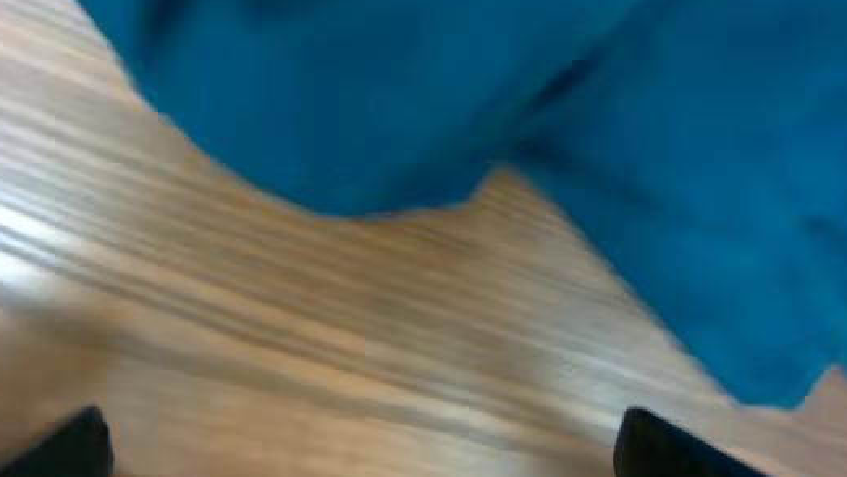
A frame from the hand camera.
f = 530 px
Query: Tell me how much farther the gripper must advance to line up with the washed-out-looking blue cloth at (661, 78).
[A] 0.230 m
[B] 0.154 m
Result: [B] 0.154 m
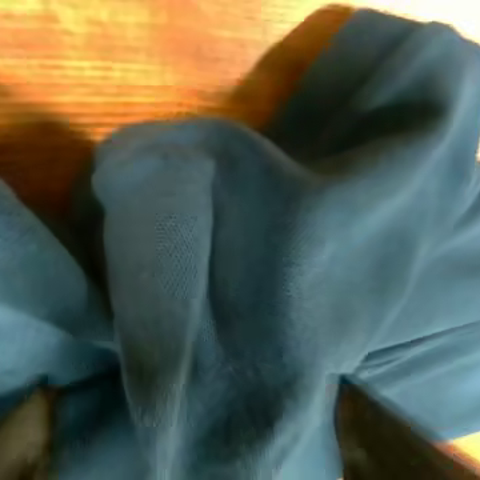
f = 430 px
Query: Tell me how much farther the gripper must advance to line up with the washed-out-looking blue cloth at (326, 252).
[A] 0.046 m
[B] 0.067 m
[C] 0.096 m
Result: [A] 0.046 m
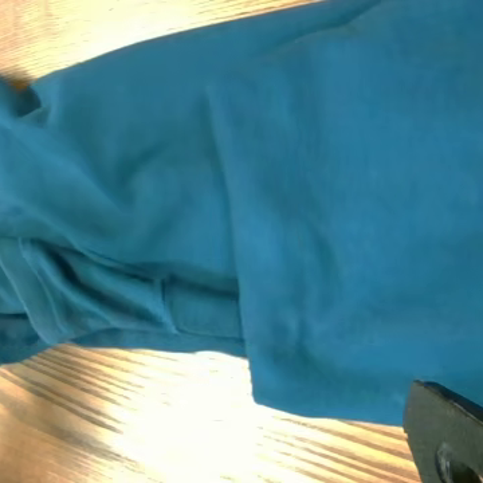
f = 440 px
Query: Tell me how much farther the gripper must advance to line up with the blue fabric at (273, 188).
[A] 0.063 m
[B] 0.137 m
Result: [B] 0.137 m
